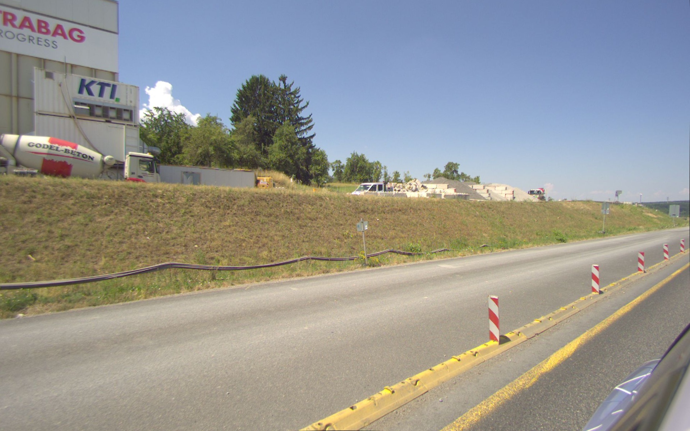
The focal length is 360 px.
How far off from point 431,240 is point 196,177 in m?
20.9

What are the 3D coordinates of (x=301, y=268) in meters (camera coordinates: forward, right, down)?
(9.36, -1.02, 1.44)

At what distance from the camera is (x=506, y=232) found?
75.9 ft

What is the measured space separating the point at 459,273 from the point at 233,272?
6164 millimetres

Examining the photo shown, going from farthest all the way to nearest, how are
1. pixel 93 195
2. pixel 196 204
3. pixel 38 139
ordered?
pixel 38 139 > pixel 196 204 > pixel 93 195

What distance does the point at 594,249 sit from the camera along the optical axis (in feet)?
49.8

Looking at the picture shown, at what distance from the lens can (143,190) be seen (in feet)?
38.7

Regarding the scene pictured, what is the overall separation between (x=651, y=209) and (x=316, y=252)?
92660 millimetres

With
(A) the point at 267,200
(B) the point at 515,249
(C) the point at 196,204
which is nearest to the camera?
(C) the point at 196,204

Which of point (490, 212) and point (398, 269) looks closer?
point (398, 269)

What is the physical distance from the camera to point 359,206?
17589 millimetres

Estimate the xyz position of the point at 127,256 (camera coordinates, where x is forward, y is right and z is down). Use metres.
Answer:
(9.39, -5.61, 1.16)

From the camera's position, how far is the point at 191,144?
46197 millimetres

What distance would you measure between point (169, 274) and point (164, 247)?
131cm

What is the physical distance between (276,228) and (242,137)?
174ft

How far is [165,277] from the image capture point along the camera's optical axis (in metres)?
7.75

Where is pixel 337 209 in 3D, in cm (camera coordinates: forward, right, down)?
(1651, -12, -9)

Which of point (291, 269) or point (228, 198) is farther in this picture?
point (228, 198)

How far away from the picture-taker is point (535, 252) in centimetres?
1424

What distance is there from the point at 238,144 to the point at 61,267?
162 ft

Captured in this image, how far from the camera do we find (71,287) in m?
7.65

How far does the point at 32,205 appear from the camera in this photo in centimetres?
955

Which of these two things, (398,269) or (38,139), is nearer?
(398,269)
